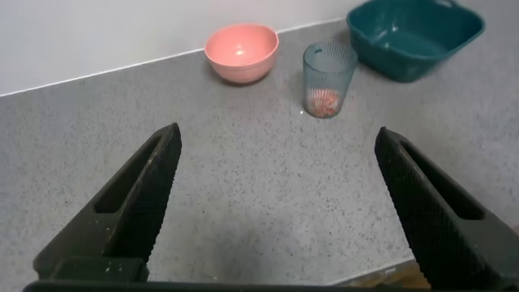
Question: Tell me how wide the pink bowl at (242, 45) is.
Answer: Around 142 mm.

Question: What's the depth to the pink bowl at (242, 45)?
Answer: Around 574 mm.

